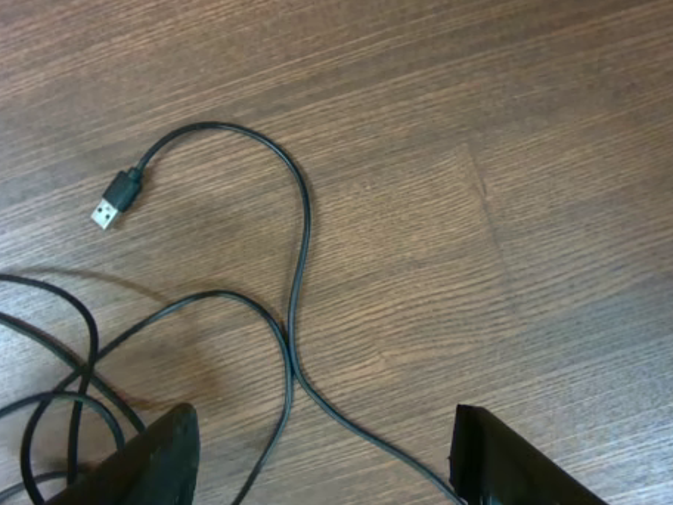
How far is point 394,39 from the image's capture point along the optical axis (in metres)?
0.253

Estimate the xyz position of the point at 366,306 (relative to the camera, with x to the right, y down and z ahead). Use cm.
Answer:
(1.6, 2.8, 24.9)

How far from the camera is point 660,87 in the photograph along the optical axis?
25.4 centimetres

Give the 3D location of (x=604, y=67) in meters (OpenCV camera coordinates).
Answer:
(0.143, -0.099, 0.254)

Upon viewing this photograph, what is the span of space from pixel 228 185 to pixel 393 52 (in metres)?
0.112

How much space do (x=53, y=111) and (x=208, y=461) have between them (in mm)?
201

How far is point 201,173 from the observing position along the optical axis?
0.250 metres

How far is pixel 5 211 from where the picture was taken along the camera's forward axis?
248mm

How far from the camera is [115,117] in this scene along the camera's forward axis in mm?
250

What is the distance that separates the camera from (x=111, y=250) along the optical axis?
0.248 m

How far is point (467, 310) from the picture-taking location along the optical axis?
0.249 metres

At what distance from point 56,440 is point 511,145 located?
0.927 ft

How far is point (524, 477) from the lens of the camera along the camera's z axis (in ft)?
0.218

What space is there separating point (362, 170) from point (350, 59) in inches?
2.33

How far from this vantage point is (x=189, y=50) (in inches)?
9.91

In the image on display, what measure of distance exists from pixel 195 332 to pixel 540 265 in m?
0.183

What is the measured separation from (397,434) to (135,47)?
0.245 metres

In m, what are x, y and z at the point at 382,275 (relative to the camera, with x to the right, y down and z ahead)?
(0.024, 0.012, 0.249)
